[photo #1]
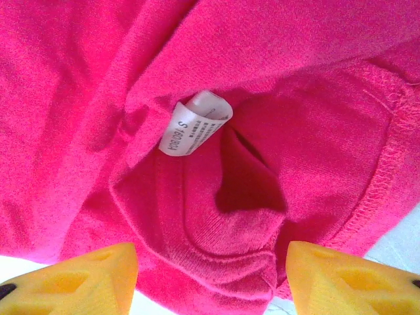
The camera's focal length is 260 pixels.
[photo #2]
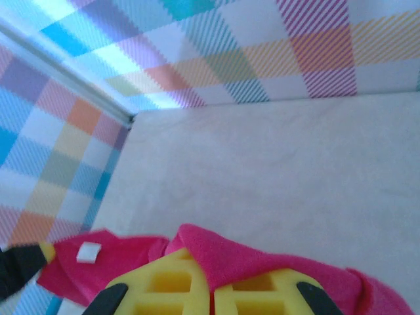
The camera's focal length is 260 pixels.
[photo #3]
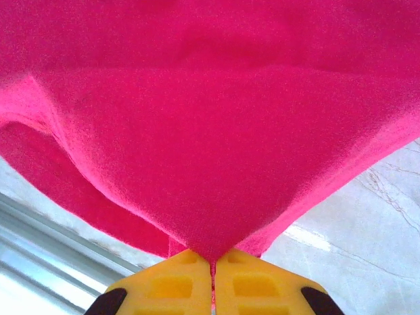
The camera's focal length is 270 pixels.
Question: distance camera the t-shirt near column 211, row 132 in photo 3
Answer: Looks like 152 millimetres.

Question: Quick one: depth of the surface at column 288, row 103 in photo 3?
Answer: Estimated at 148 millimetres.

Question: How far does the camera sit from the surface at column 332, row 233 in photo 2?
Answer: 417 millimetres.

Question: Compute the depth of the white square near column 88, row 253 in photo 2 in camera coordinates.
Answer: 406 millimetres.

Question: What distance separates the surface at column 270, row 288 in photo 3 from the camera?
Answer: Roughly 68 millimetres.

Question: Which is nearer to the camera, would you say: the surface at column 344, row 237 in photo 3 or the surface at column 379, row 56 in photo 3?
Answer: Pretty sure it's the surface at column 379, row 56 in photo 3.

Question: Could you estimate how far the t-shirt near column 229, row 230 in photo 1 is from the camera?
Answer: That's 86 millimetres.

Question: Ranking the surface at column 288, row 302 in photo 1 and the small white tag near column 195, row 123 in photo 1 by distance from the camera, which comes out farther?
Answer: The surface at column 288, row 302 in photo 1 is farther.

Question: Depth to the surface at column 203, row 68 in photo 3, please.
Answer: Estimated at 159 millimetres.

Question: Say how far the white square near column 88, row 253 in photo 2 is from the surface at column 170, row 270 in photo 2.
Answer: That's roughly 398 millimetres.

